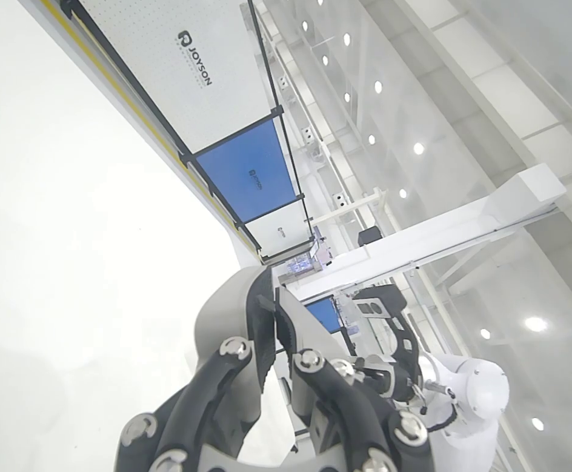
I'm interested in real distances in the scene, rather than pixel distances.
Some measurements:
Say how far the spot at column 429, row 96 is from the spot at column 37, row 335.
4.54 meters

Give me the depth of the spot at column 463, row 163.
3.59 meters

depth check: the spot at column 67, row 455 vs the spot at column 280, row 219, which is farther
the spot at column 280, row 219

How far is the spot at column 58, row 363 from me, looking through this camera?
0.16 meters

